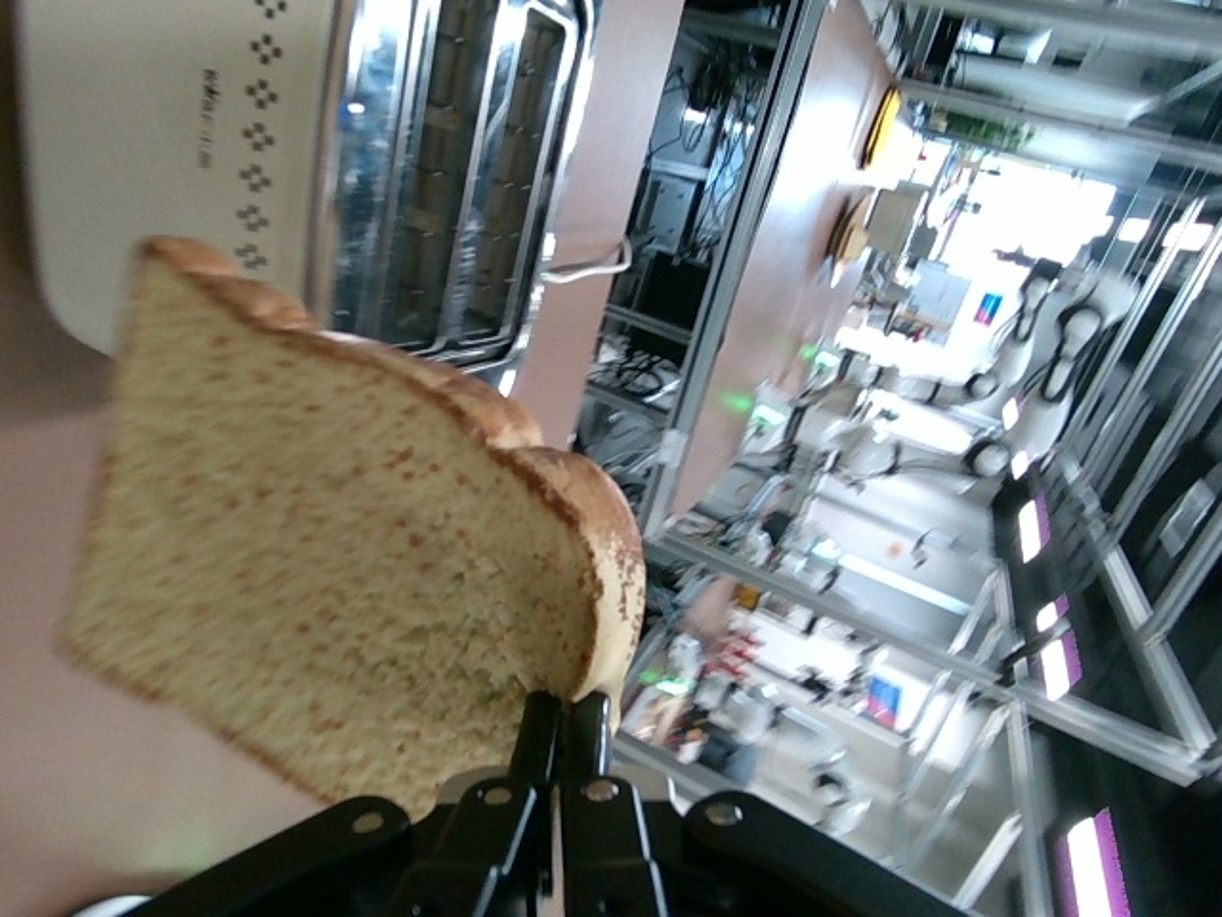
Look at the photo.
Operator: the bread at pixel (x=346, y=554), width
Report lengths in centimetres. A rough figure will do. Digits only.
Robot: 13
